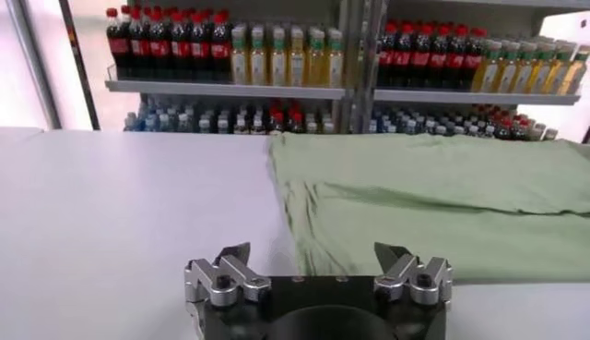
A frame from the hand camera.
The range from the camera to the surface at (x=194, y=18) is 1075 millimeters.
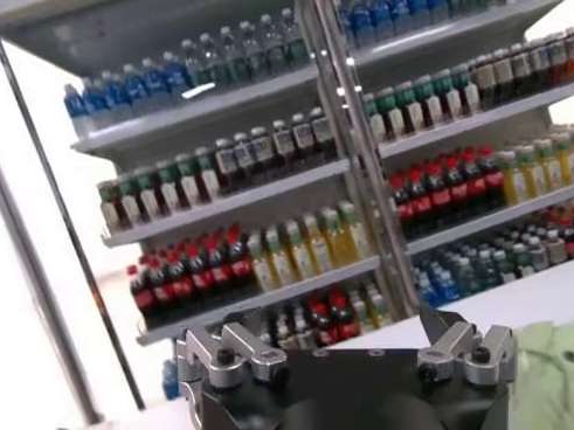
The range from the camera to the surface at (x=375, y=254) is 1334 millimeters.
